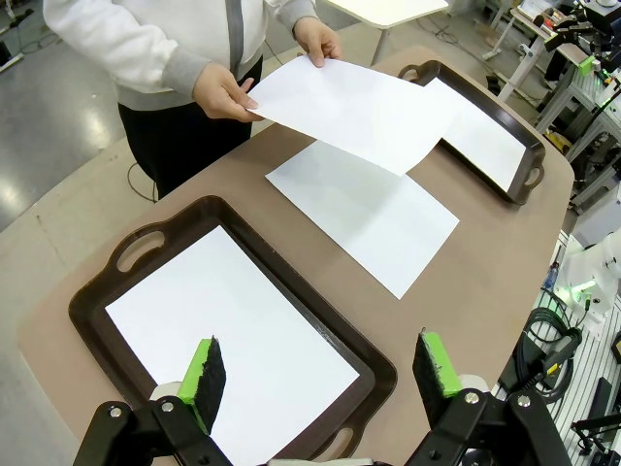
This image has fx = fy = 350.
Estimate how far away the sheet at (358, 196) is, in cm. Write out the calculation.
Actual span ≈ 29.2 cm
Edges: (306, 149), (430, 260)
Span in pixels = √((430 − 306)² + (260 − 149)²) = 166 px
Depth = focal length × actual span / span in pixels = 350 × 29.2 / 166 = 61.6 cm
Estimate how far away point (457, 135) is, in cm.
71.4
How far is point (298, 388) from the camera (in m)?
0.43
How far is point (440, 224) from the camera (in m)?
0.60
